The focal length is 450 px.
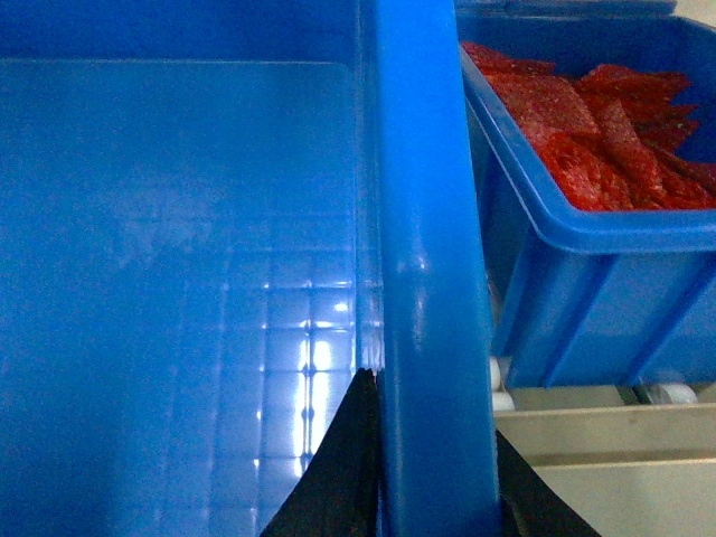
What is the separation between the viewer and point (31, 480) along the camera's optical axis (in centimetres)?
20.2

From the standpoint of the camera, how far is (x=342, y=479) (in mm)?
67

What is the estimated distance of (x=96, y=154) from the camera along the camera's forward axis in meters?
0.256

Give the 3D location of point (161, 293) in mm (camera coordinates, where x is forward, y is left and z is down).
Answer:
(233, 108, 9)

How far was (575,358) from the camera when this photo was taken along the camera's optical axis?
12.53 inches

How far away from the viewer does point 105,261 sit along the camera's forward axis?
0.782 ft

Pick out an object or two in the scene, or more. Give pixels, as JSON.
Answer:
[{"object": "rail", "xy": [604, 420]}]

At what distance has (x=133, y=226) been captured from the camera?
0.802 feet

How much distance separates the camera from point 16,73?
0.902 ft

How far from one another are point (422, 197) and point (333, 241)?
175 mm

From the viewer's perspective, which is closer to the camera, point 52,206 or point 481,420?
point 481,420

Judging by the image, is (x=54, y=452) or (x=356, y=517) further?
(x=54, y=452)

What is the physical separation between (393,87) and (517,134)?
24.7cm

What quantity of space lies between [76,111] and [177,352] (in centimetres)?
16.9

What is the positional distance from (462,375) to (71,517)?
0.217 meters

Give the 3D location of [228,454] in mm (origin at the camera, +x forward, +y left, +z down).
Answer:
(208, 65, 83)

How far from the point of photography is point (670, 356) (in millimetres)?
311
